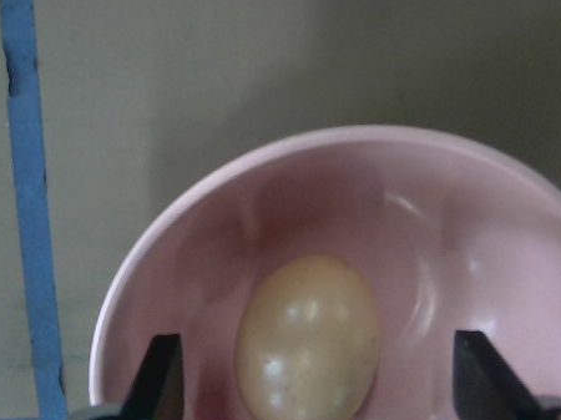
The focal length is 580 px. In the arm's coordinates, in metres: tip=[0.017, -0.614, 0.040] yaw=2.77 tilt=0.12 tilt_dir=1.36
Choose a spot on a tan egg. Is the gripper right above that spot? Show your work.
Tan egg: at (309, 328)
Where the gripper would land: (313, 348)
Offset right in the picture ≈ 0.000 m
Offset up in the picture ≈ 0.006 m
Picture right, in the arm's axes = (cos(yaw), sin(yaw)) = (cos(2.77), sin(2.77)) = (-0.932, 0.363)
Picture up, in the arm's axes = (-sin(yaw), cos(yaw)) = (-0.363, -0.932)
Move = offset right × picture right + offset up × picture up = 0.000 × (-0.932, 0.363) + 0.006 × (-0.363, -0.932) = (-0.002, -0.006) m
Target = tip + move = (0.017, -0.614) + (-0.002, -0.006) = (0.015, -0.620) m
Distance to move = √((-0.002)² + (-0.006)²) = 0.006 m
Lined up (within 0.02 m)? 0.006 < 0.02, so yes
